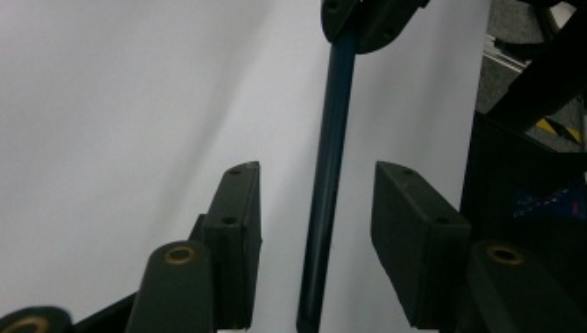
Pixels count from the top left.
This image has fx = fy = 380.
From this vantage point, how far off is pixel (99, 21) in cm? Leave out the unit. 17.7
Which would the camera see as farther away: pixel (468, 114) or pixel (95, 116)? pixel (468, 114)
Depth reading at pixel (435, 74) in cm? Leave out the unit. 22.1
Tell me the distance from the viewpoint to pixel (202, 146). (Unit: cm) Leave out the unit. 16.7
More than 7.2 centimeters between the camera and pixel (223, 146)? Yes.
